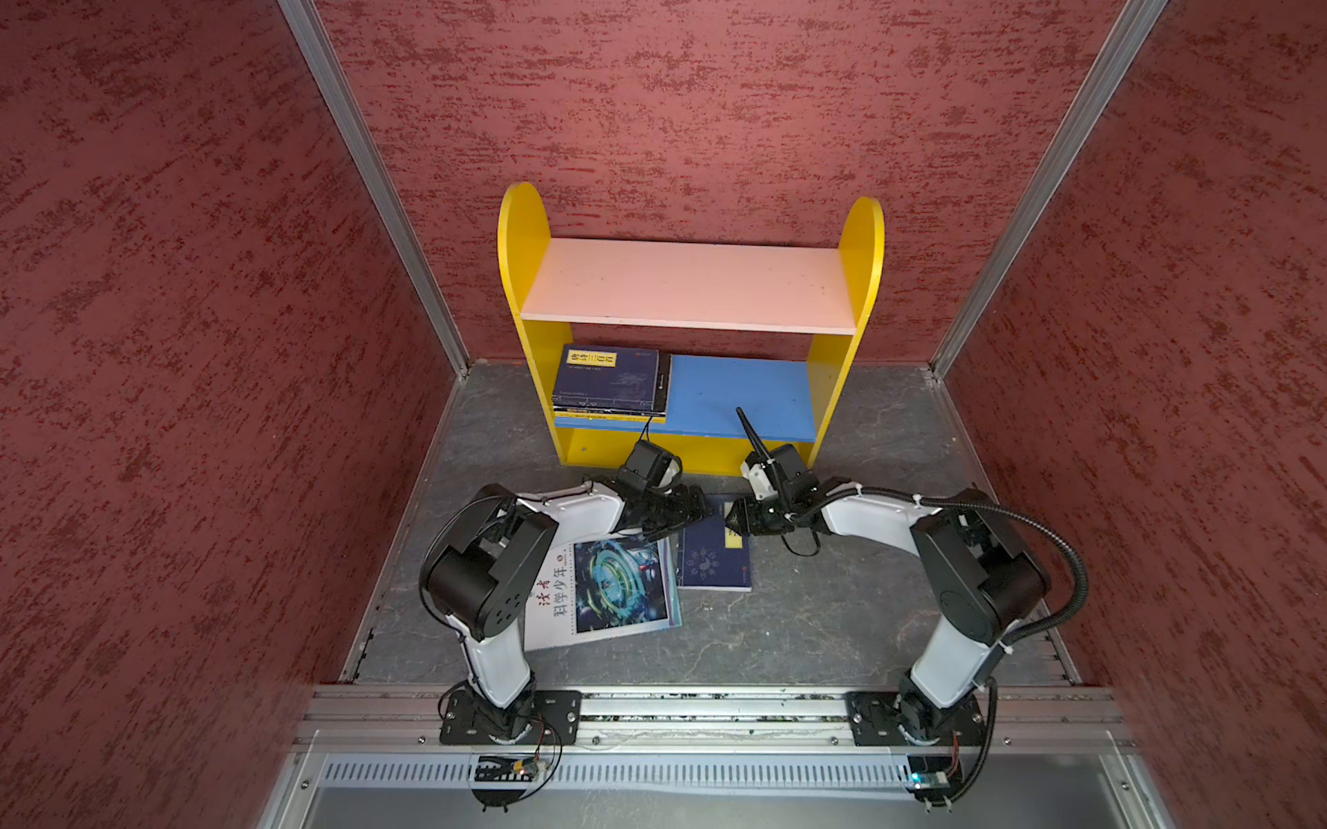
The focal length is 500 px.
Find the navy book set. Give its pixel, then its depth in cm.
(603, 379), 94.9 cm
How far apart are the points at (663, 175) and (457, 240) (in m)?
0.450
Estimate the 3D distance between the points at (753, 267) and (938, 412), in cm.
65.5
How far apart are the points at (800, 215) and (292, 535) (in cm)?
100.7
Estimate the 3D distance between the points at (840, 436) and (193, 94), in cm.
114.2
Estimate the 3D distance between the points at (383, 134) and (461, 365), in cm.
53.6
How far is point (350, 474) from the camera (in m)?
0.858
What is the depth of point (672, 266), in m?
0.822
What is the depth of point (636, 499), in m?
0.722
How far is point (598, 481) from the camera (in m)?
0.708
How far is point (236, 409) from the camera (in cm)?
63.4
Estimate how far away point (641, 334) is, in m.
1.194
